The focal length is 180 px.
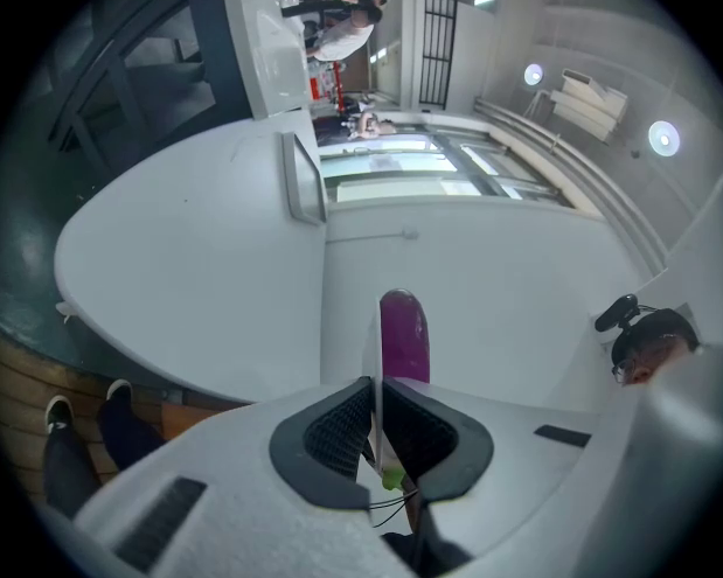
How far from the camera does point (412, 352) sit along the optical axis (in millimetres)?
124

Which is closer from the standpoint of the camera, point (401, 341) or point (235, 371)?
point (401, 341)

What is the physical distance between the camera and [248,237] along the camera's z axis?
274 mm

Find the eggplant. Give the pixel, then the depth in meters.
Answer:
(403, 336), 0.127 meters

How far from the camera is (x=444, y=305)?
80.5 centimetres

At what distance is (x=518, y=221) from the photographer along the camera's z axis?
1.06 m

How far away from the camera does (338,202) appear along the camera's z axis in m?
1.19

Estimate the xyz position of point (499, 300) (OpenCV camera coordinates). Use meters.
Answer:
(0.726, 0.063, 0.787)

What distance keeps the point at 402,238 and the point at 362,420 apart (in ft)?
3.39

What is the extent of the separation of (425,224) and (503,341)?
0.82 metres

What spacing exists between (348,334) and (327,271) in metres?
0.36

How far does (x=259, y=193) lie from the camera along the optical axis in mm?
312

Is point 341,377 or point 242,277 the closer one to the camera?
point 242,277

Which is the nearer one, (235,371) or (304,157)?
(235,371)

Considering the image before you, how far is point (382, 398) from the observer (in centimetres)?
9.4

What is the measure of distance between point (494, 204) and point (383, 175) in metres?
1.26

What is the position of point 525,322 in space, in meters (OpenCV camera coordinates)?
(0.851, 0.179, 0.711)

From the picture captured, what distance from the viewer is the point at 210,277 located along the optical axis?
0.18 meters
